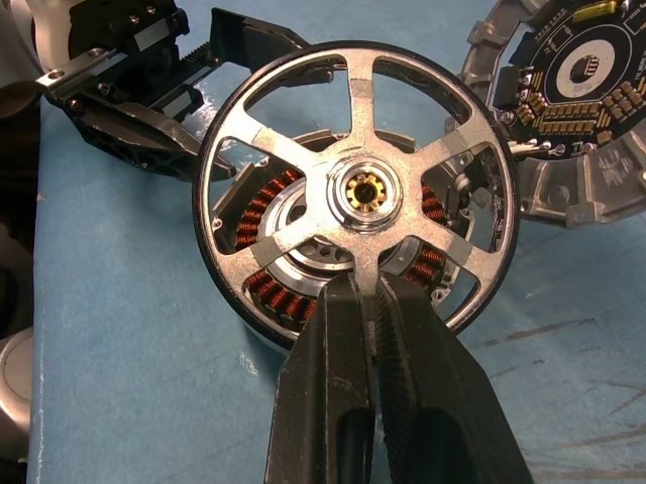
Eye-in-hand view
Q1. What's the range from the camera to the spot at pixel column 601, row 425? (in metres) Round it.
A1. 0.12 metres

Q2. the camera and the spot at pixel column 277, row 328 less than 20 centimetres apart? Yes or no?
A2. Yes

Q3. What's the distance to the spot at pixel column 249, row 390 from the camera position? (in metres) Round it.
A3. 0.15 metres

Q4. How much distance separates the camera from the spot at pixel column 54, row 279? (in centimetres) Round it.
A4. 19 centimetres

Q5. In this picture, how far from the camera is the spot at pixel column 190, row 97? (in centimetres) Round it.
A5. 20 centimetres

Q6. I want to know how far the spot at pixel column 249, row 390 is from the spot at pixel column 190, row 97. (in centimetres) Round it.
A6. 14 centimetres

